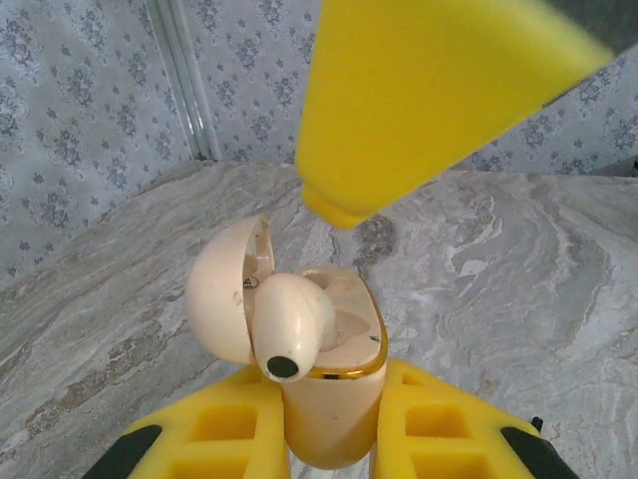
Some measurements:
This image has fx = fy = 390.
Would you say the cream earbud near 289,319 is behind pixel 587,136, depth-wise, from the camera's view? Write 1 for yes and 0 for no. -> 0
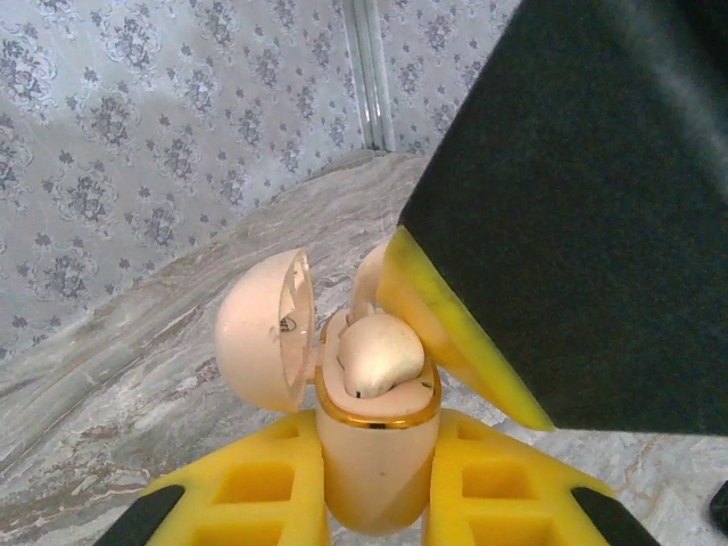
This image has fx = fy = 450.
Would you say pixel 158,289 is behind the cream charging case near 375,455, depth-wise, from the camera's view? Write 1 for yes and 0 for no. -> 1
